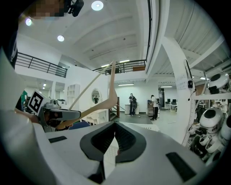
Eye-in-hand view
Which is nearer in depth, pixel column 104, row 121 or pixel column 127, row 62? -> pixel column 104, row 121
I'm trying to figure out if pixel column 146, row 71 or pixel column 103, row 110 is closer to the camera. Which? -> pixel column 103, row 110
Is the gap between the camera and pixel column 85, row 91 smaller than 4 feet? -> no
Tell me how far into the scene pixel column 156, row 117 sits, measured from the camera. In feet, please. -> approximately 10.1 feet
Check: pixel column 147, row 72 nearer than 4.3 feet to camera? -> no
